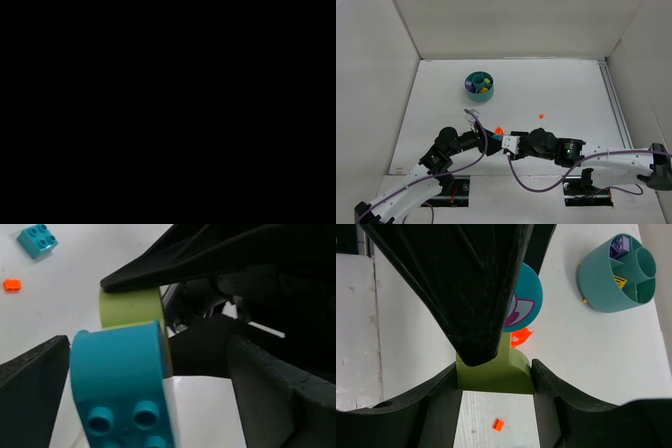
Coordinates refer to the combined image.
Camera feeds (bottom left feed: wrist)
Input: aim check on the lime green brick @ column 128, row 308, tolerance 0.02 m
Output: yes
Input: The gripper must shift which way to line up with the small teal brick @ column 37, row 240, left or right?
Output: left
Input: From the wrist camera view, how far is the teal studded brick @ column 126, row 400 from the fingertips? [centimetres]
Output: 4.2 cm
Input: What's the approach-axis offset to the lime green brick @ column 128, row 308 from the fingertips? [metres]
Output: 0.019 m
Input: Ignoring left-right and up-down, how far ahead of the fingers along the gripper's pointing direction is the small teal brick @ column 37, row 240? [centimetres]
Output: 21.0 cm
